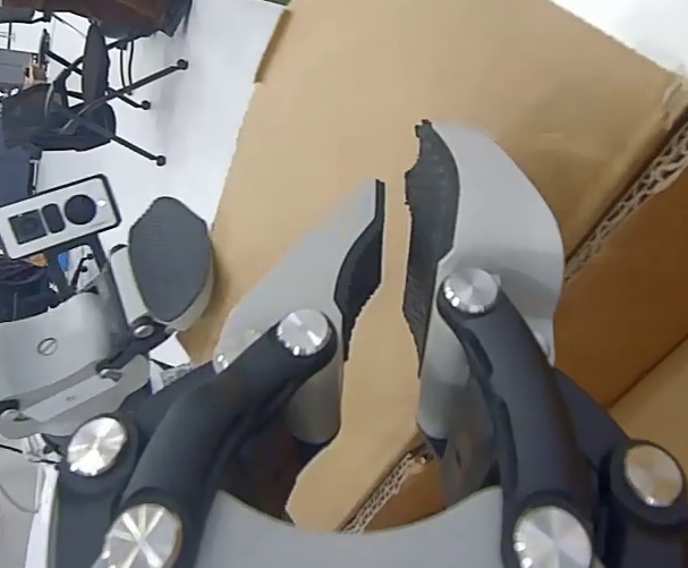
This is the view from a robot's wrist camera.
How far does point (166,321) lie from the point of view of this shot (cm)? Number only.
24.9
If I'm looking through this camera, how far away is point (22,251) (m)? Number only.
0.318
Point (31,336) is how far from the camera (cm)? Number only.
27.1
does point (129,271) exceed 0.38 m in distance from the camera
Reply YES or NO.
NO
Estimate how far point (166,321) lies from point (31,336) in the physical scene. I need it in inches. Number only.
2.9
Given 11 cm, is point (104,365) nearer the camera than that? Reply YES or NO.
NO
